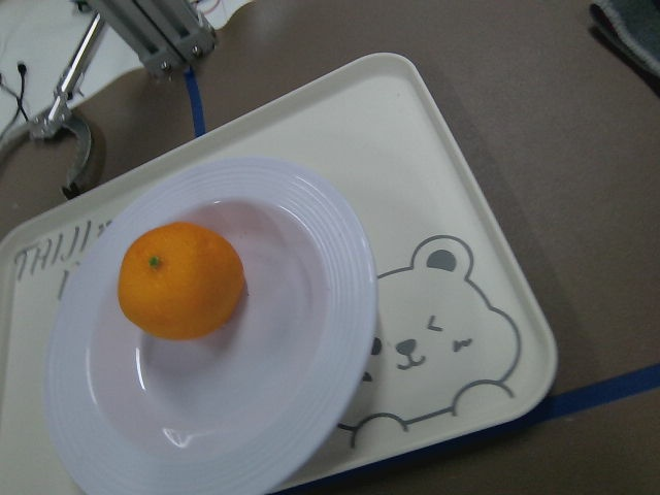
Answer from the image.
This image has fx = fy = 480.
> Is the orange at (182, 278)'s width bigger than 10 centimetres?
no
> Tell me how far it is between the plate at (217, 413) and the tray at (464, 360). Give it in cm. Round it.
14
